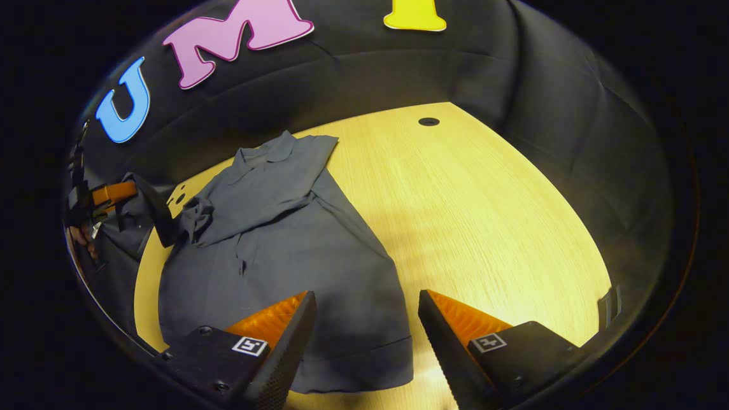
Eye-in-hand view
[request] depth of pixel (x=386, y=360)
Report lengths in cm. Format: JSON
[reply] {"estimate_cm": 15.4}
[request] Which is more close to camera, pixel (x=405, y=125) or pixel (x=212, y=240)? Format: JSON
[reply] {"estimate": "pixel (x=212, y=240)"}
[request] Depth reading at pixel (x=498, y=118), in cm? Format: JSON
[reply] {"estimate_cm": 55.7}
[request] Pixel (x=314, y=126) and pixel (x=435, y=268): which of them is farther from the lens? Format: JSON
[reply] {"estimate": "pixel (x=314, y=126)"}
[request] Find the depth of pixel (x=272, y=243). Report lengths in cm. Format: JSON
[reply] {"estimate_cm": 29.3}
